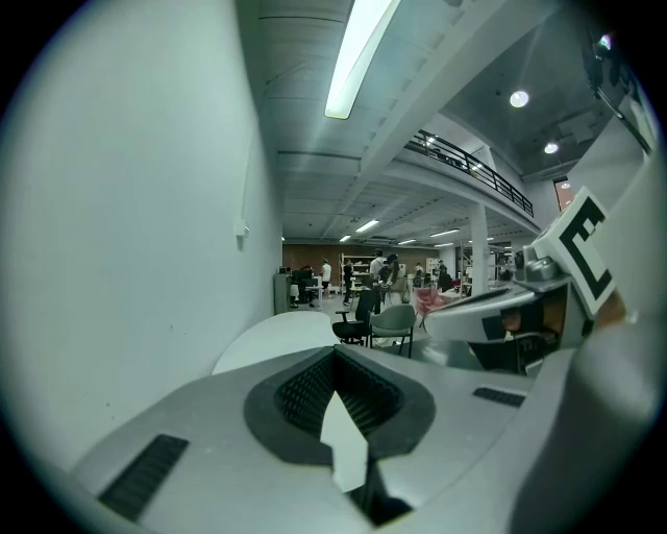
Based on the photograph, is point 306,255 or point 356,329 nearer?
point 356,329

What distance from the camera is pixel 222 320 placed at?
59.3cm

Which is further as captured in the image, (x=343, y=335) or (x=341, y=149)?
(x=343, y=335)

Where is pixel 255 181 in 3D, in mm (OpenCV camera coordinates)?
(-567, -628, 1008)

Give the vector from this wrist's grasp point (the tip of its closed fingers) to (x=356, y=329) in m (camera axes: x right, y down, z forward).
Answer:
(0.343, 0.856, 2.097)

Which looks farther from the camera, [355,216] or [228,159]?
[355,216]

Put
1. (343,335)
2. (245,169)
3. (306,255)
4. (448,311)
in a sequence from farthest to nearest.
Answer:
1. (306,255)
2. (343,335)
3. (245,169)
4. (448,311)

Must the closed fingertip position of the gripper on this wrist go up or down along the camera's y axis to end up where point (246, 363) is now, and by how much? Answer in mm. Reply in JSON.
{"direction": "down", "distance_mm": 320}

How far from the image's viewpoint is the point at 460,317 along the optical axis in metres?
0.103

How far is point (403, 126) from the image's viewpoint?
104.9 centimetres

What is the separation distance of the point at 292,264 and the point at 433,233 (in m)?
4.607

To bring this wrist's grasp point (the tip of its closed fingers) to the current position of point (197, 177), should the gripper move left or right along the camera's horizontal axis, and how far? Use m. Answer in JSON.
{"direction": "left", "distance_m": 0.455}

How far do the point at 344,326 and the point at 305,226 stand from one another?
10.726 feet

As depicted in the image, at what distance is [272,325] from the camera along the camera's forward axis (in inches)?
36.62

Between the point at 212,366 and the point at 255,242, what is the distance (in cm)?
90.5

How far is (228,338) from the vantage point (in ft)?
2.067

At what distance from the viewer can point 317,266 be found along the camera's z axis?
4.937 metres

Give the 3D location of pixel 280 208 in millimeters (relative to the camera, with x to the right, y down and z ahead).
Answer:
(-863, -981, 2447)

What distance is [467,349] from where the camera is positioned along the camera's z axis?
167.9 centimetres

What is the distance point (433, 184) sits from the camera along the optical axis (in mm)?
2101

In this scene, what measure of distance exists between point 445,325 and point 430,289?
4.488 metres

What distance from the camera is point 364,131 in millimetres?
1407

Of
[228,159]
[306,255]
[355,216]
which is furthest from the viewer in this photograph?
[306,255]

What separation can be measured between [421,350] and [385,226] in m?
3.479

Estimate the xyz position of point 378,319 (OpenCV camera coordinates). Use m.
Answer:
(0.458, 0.525, 1.496)

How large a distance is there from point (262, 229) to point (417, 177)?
228.7cm

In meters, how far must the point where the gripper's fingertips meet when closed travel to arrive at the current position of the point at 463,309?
0.099
